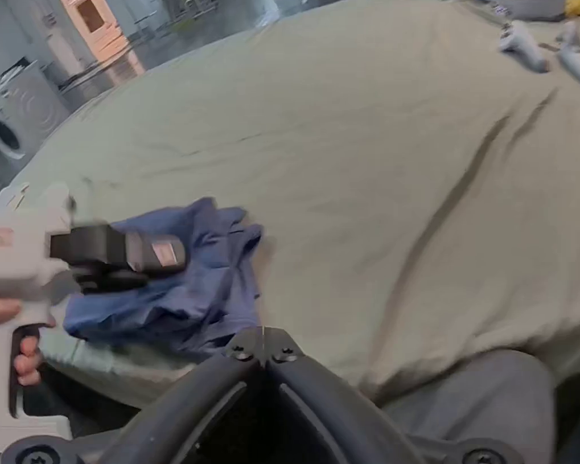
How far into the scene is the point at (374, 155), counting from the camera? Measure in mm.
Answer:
I'd say 380 mm.
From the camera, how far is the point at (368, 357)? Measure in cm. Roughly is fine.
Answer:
About 24 cm from the camera.
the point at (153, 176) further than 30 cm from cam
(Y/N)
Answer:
Y
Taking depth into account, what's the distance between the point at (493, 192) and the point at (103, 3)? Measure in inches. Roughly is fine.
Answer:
Straight line: 319 in.
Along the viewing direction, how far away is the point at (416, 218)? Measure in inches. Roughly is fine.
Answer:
The camera is 12 in from the point at (416, 218).
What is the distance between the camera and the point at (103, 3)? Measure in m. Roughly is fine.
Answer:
Estimated at 5.07 m.
